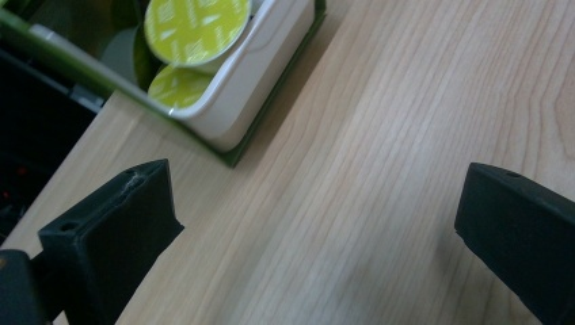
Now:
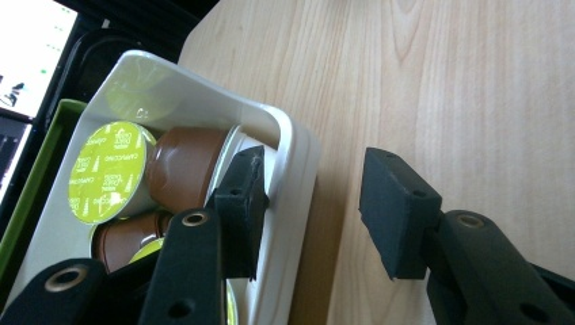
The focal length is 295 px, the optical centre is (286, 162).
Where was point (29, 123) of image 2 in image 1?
out of view
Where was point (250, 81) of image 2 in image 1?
out of view
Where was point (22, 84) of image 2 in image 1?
out of view
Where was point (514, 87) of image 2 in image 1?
out of view
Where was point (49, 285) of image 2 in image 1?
on the gripper
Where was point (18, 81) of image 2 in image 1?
out of view
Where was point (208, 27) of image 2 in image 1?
out of view
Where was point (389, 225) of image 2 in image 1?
on the gripper
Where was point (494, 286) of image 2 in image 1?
on the gripper
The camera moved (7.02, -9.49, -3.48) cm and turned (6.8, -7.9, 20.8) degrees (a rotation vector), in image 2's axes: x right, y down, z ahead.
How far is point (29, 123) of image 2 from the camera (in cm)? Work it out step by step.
In image 1: out of view, so can't triangulate
Depth: about 132.7 cm
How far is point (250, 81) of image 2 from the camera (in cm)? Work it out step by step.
In image 1: out of view, so can't triangulate
Depth: about 28.6 cm
